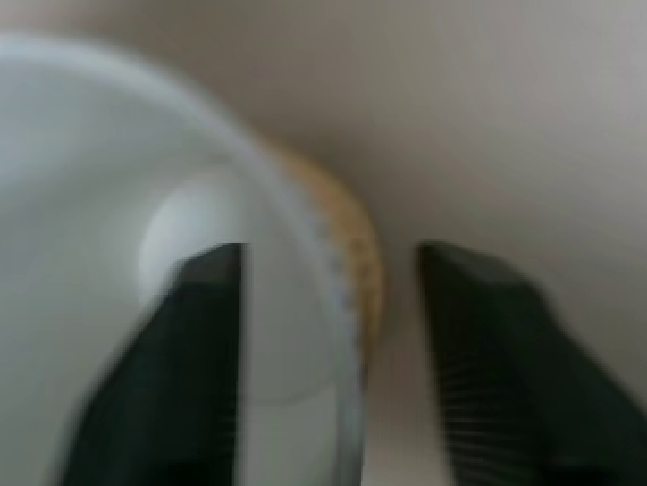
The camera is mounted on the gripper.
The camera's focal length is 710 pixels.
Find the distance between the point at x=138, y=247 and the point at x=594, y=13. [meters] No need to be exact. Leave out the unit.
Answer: 0.10
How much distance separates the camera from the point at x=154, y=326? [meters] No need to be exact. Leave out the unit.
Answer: 0.08
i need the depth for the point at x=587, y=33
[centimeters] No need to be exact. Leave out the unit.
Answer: 13
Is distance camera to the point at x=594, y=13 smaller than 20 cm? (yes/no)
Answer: yes
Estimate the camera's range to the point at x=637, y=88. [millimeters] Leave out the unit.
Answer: 131
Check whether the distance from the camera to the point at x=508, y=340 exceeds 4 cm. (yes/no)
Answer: yes
